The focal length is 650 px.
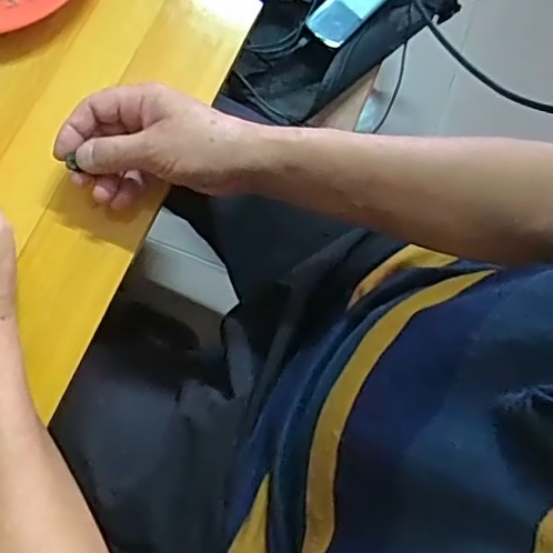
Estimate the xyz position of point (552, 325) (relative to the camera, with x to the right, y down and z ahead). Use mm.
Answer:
(128, 20, 329)

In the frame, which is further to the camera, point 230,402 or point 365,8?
point 365,8

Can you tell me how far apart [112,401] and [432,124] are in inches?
30.20

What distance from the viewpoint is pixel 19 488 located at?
36.1 cm

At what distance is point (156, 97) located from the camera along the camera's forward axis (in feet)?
1.369

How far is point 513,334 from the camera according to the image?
13.63 inches

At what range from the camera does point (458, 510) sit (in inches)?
12.02

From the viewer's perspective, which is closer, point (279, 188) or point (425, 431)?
point (425, 431)

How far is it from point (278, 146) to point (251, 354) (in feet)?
0.653

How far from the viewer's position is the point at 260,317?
561 mm

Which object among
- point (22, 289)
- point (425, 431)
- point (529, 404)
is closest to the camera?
point (529, 404)

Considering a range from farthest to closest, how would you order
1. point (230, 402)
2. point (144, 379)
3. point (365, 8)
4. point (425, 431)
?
point (365, 8) > point (144, 379) > point (230, 402) > point (425, 431)

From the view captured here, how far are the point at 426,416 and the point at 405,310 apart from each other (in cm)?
10.5

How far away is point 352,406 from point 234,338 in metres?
0.166

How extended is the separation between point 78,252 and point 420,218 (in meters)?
0.241

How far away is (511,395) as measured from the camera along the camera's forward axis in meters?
0.319

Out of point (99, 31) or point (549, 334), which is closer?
point (549, 334)

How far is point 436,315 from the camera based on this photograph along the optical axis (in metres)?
0.417

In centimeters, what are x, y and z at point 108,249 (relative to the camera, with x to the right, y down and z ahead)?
(-12.4, -2.2, 46.9)

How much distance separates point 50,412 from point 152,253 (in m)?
0.565

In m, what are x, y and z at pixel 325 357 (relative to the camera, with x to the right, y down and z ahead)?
(0.035, 0.056, 0.515)

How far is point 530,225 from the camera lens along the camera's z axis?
424mm

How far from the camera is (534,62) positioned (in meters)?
1.462
